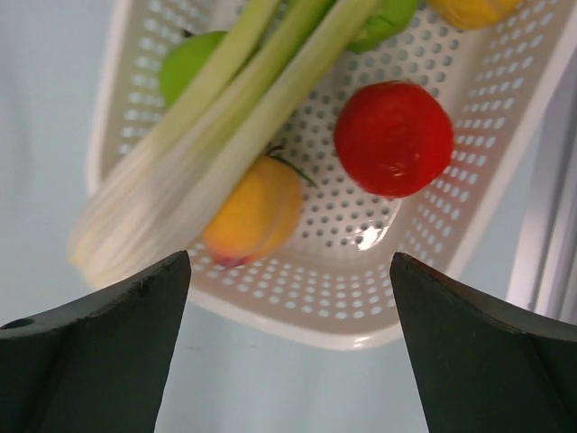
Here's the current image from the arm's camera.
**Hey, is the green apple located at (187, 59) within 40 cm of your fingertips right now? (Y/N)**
Y

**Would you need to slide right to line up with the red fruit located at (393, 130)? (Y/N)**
Y

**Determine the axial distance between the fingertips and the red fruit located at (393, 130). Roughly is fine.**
0.10 m

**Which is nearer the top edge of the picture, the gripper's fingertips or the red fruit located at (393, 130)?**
the red fruit located at (393, 130)

